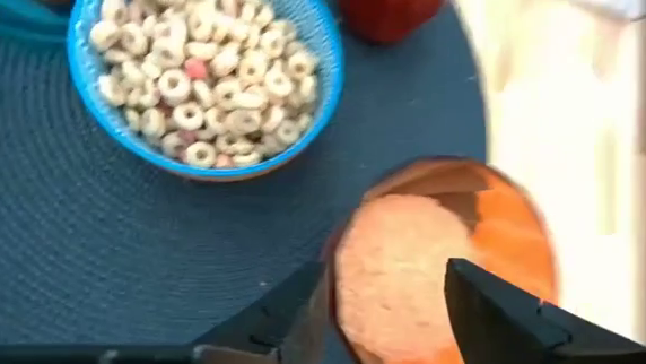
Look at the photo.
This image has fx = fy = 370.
What translation, sideways and vertical only, points the jaws at the small light-blue bowl at (112, 119)?
(A) right by 0.117 m / up by 0.036 m (B) left by 0.117 m / up by 0.036 m (C) right by 0.117 m / down by 0.036 m (D) left by 0.117 m / down by 0.036 m
=> B
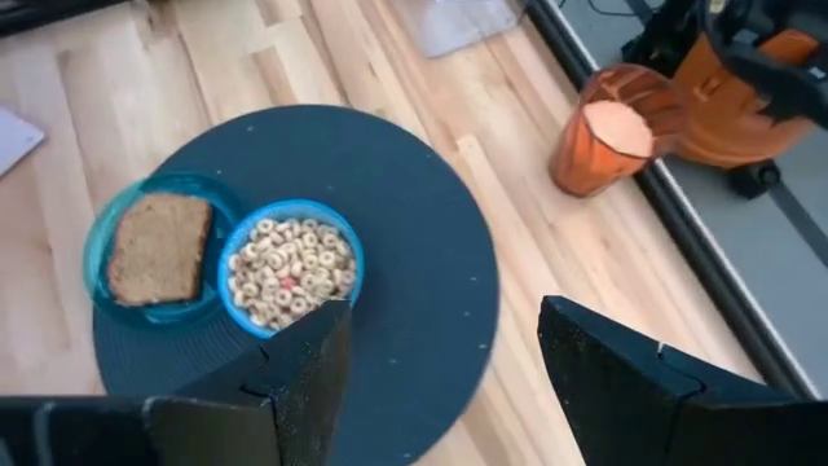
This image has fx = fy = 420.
What translation, sideways and vertical only, points the jaws at the cup at (602, 150)?
(A) right by 0.146 m / up by 0.001 m (B) left by 0.146 m / up by 0.001 m
=> A
